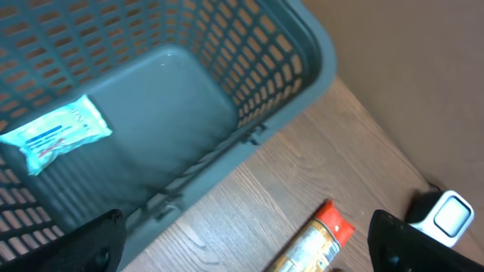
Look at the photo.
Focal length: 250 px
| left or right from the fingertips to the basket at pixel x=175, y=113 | left |
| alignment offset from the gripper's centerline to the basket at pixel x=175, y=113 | 131 mm left / 97 mm down |
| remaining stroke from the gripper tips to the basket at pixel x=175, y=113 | 374 mm |
